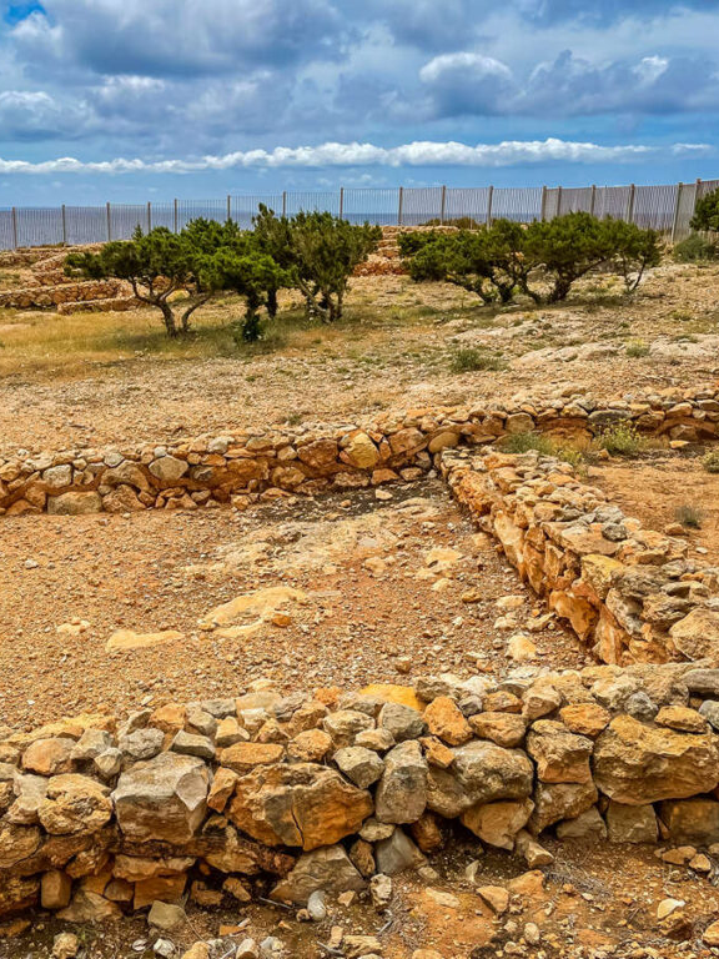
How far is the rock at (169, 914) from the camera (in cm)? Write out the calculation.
Opposite edges: (147, 917), (186, 917)
Actual span ≈ 14.8 cm
Span in pixels = 186 − 147 = 39 px
Focal length ≈ 830 px
Distance from the camera = focal length × actual span / span in pixels = 830 × 14.8 / 39 = 315.0 cm
